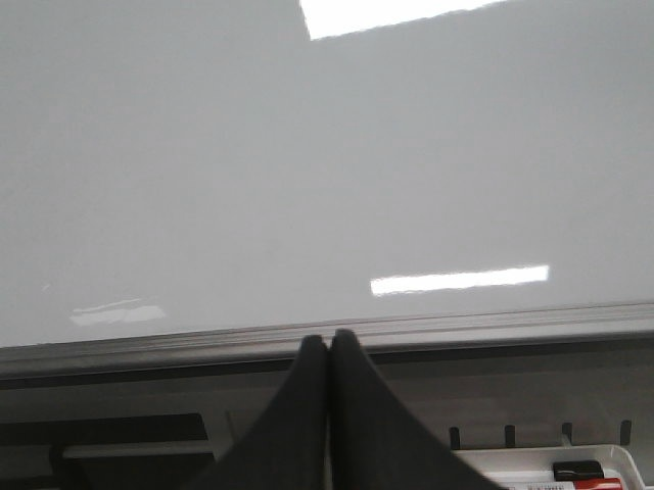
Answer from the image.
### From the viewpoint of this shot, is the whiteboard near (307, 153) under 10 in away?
no

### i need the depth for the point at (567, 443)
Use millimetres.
371 mm

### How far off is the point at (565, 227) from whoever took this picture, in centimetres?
30.1 cm

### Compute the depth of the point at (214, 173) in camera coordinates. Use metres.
0.347 m

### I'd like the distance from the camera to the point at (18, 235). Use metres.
0.367 m

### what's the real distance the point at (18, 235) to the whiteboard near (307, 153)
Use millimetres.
220 mm

